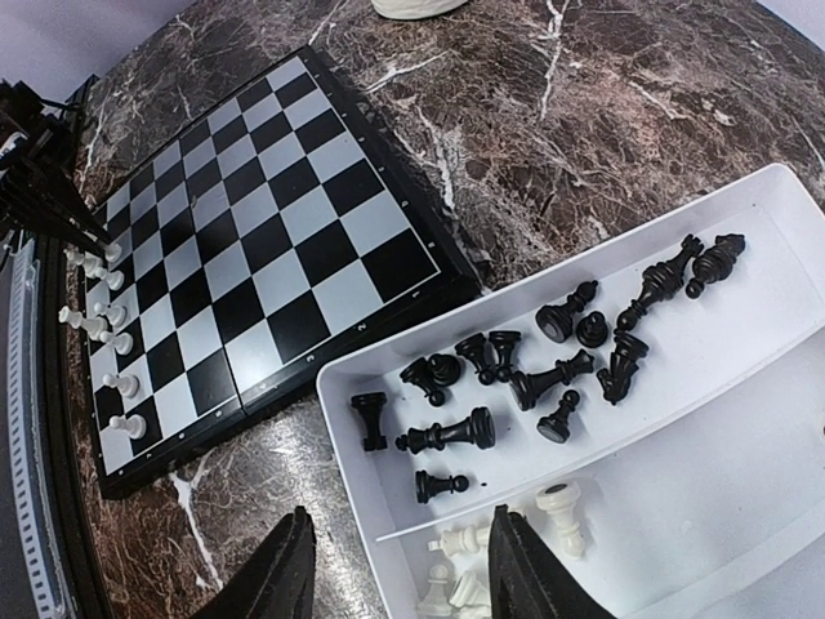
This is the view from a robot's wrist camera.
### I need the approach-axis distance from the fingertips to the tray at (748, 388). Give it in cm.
7.1 centimeters.

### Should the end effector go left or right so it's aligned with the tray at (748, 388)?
Right.

